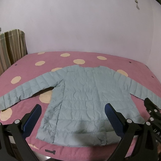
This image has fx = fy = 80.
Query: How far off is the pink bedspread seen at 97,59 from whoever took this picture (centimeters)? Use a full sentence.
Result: From the viewpoint of this photo, the pink bedspread seen at 97,59 is 79 centimeters away.
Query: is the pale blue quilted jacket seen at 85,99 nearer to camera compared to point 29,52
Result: Yep
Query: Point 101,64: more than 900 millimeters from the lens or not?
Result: Nope
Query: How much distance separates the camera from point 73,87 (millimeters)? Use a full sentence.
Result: The distance between the lens and point 73,87 is 431 millimeters.
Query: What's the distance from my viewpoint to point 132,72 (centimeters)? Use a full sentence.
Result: Point 132,72 appears at a camera distance of 65 centimeters.
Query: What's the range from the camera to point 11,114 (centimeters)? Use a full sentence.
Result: The distance from the camera to point 11,114 is 25 centimeters.
